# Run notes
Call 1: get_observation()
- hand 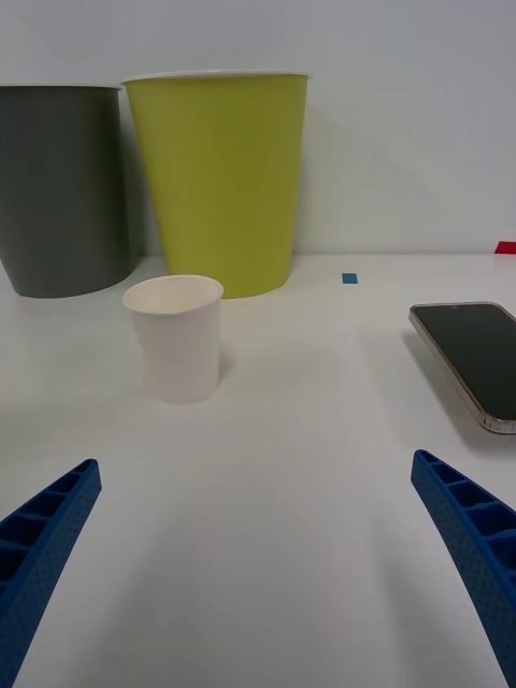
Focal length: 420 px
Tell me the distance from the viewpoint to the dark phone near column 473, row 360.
~0.295 m.
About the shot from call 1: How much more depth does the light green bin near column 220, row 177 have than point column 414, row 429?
~0.140 m.
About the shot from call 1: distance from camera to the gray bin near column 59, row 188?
~0.461 m.
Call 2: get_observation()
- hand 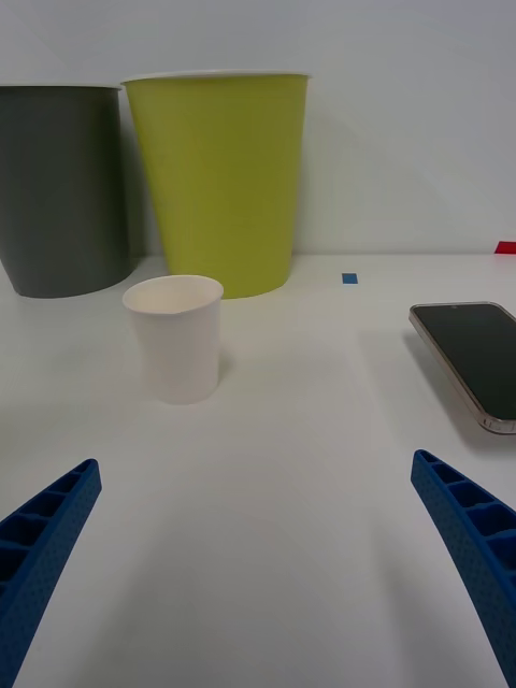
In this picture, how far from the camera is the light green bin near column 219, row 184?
~0.433 m.
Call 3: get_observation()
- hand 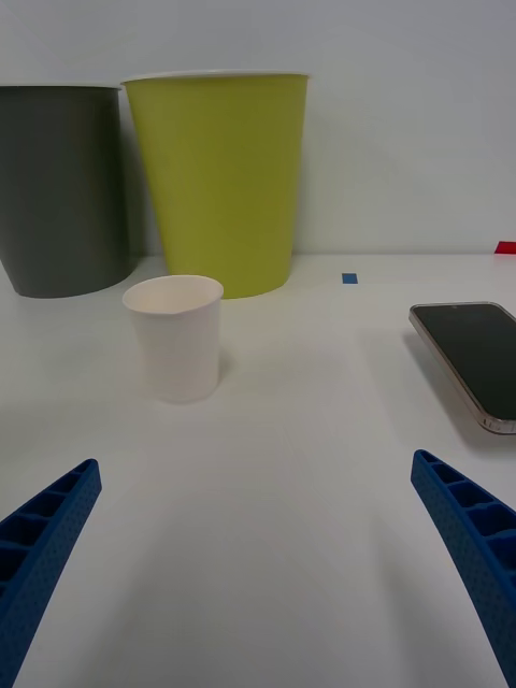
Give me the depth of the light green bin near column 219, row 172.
~0.426 m.
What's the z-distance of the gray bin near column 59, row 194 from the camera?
~0.464 m.
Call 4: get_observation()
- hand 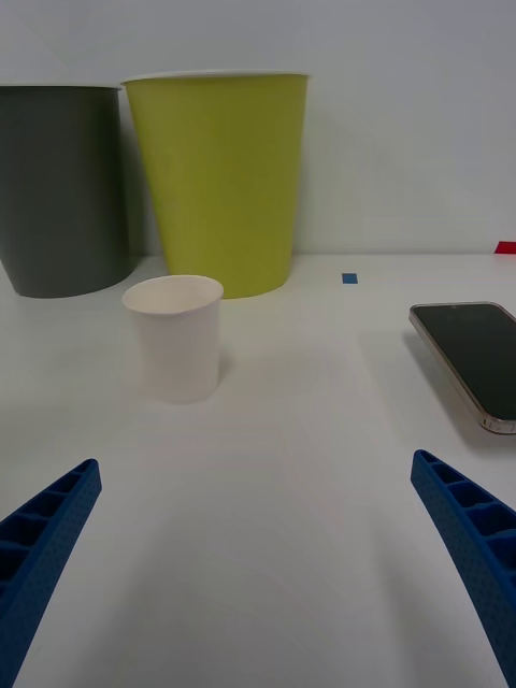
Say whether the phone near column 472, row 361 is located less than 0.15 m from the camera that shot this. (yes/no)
No.
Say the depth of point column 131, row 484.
~0.255 m.
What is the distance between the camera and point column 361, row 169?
~0.575 m.
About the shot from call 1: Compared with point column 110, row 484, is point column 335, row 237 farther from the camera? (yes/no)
Yes.
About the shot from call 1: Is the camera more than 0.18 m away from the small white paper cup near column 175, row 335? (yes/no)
Yes.
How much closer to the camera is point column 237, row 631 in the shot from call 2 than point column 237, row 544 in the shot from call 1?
0.037 m.
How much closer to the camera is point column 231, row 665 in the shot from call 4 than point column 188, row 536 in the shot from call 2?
0.053 m.
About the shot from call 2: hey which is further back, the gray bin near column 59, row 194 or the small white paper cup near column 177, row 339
The gray bin.
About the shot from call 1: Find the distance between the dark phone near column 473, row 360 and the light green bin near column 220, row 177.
~0.295 m.
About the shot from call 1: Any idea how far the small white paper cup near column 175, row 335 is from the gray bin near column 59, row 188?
~0.291 m.
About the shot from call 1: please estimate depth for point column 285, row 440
~0.286 m.
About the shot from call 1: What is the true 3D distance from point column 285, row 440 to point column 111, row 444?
~0.119 m.
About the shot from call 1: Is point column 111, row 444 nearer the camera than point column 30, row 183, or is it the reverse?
Point column 111, row 444.
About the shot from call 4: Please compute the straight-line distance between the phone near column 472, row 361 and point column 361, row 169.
~0.378 m.
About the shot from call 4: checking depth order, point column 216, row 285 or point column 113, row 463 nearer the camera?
Point column 113, row 463.
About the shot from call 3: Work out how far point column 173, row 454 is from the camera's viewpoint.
~0.278 m.
